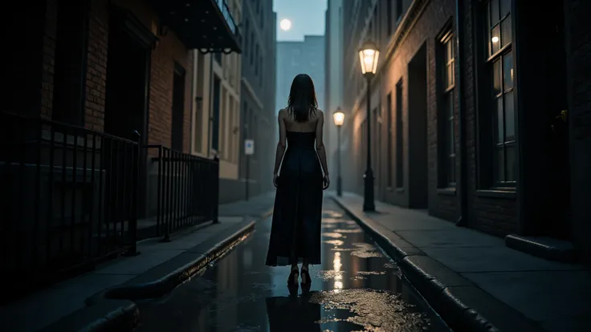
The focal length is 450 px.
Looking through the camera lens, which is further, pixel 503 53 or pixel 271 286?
pixel 503 53

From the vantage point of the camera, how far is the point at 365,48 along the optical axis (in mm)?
12148

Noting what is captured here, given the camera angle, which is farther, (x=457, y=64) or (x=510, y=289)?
(x=457, y=64)

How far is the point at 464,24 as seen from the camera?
7.68 m

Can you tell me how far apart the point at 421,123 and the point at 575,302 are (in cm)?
993

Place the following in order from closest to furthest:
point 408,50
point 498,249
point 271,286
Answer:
point 271,286
point 498,249
point 408,50

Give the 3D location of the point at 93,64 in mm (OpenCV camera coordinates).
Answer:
(-2796, -1406, 6227)

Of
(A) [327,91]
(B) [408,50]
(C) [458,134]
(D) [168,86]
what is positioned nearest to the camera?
(C) [458,134]

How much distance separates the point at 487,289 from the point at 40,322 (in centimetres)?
292

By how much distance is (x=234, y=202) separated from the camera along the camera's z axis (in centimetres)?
1752

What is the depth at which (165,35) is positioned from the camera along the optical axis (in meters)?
9.20

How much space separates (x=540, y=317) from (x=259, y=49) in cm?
2458

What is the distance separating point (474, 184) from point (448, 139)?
2.51m

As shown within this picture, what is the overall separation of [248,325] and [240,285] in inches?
46.0

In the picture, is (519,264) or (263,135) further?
(263,135)

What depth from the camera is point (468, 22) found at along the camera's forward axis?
24.6ft

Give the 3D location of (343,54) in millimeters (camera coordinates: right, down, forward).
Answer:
(4236, -9932, 39875)

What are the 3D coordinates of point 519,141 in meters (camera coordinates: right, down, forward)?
(2.75, -0.30, 5.51)

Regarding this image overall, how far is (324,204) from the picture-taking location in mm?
18422

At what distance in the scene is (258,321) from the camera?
2938mm

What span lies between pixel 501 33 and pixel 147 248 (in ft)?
18.7

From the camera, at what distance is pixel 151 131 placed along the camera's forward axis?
8.52 m

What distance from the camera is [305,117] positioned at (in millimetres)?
4070
